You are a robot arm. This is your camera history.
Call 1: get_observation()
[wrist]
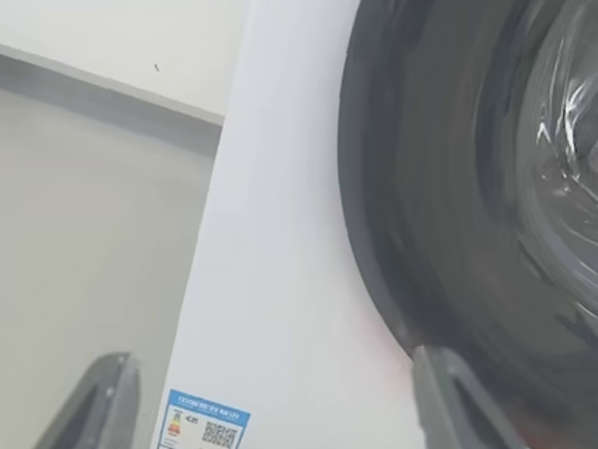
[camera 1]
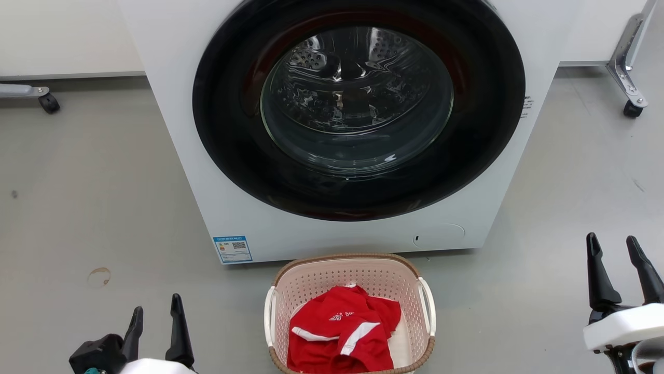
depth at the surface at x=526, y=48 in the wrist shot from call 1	0.372 metres.
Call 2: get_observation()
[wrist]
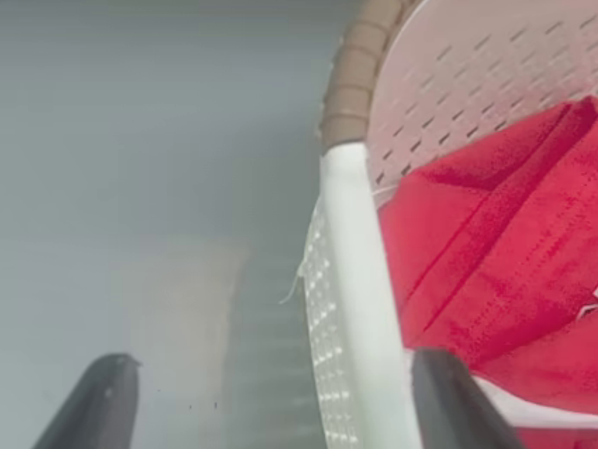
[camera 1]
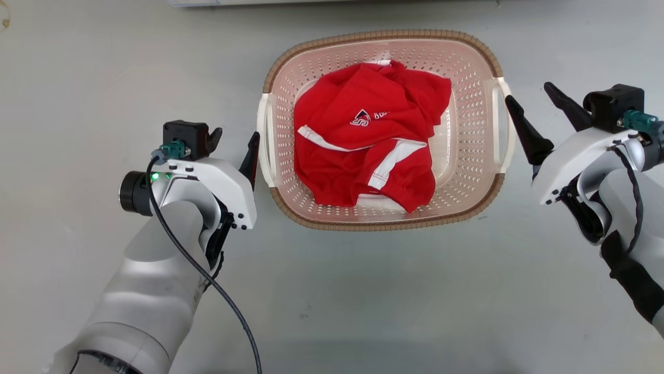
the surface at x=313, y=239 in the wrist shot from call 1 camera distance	0.452 metres.
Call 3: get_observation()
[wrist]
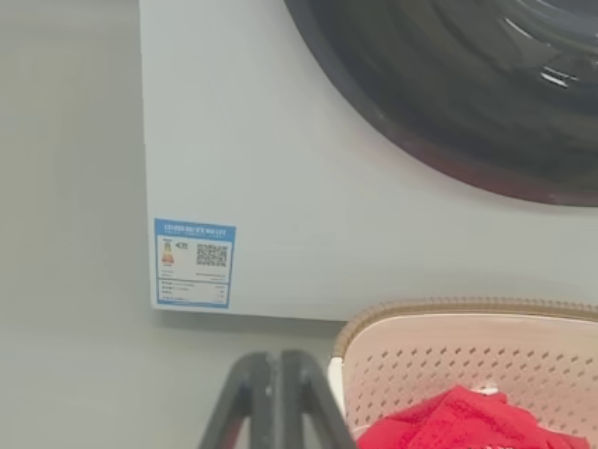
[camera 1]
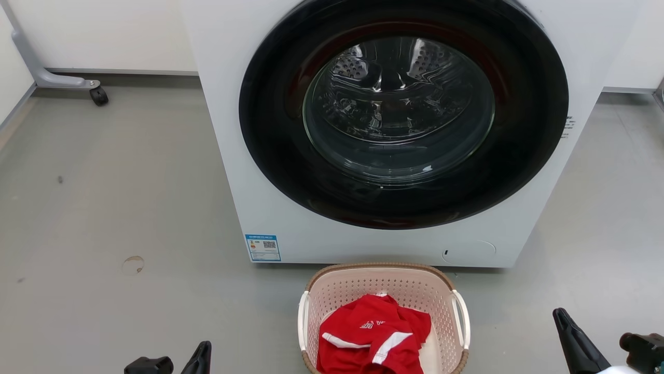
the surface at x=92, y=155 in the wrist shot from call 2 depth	0.306 metres.
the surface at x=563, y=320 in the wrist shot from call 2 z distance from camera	0.245 metres.
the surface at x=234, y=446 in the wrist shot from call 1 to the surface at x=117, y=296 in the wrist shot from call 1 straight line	0.341 metres.
